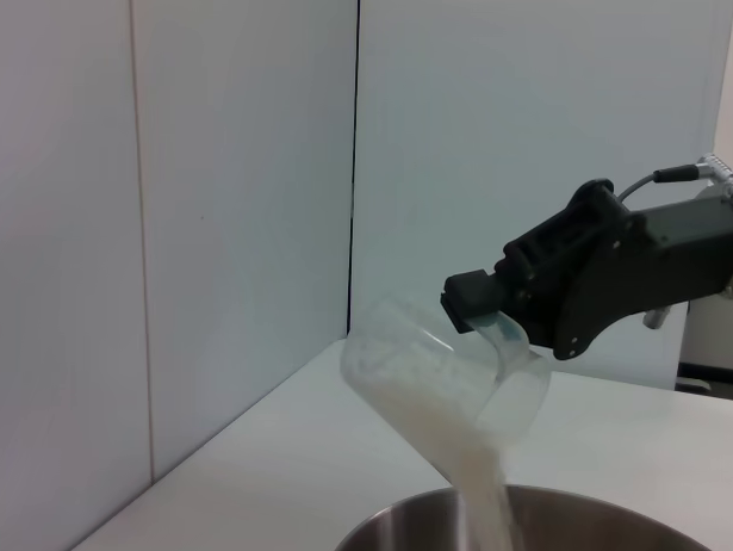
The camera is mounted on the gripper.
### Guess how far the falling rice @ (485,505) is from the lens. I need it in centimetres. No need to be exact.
Roughly 42 cm.

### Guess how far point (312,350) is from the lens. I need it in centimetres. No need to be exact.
Roughly 87 cm.

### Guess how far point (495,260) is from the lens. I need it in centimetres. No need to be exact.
Roughly 87 cm.

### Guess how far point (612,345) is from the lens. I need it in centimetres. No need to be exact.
Roughly 84 cm.

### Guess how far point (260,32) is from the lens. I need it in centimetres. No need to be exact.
Roughly 66 cm.

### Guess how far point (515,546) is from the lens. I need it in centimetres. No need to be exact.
Roughly 42 cm.

